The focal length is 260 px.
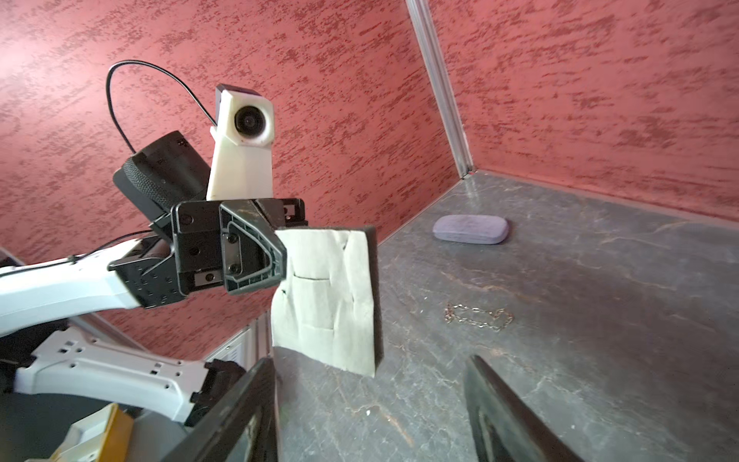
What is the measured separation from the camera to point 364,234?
0.382 feet

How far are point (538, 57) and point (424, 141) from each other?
33.3cm

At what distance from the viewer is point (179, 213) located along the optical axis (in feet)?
0.567

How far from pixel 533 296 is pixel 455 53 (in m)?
0.548

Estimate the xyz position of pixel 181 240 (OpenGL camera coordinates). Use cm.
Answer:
(-12.7, -0.9, -18.1)

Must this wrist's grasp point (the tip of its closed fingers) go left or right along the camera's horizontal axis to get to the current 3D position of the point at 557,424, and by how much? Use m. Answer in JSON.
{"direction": "right", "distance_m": 0.219}

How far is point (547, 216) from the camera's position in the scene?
0.522 meters

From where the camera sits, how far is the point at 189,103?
1.757 ft

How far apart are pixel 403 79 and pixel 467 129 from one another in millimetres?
228

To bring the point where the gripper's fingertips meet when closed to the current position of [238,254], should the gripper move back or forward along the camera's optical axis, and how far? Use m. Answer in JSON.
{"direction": "forward", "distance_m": 0.093}

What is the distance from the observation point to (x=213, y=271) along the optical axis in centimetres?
20.0

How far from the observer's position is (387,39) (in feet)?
2.116

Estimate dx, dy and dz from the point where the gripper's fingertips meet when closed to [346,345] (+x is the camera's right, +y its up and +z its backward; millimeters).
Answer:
(-10, -5, -34)

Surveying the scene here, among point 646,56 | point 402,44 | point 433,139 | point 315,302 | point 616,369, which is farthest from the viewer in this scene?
point 433,139

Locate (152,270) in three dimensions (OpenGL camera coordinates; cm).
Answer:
(-21.0, -4.1, -25.6)

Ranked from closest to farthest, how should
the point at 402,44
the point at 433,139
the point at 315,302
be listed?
the point at 315,302 < the point at 402,44 < the point at 433,139

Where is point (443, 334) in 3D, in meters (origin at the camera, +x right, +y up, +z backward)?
(0.135, -0.172, -0.441)

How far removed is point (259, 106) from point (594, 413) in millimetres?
441

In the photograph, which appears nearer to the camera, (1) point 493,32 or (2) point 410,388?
(2) point 410,388

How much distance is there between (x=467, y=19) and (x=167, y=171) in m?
0.632

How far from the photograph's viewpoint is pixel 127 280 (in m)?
0.262

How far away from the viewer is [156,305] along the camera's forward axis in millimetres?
272

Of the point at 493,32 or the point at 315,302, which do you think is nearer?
the point at 315,302

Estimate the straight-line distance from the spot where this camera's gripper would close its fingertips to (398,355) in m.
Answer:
0.395

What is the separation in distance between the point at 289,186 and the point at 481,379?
2.098 ft

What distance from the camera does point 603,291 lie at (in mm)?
374
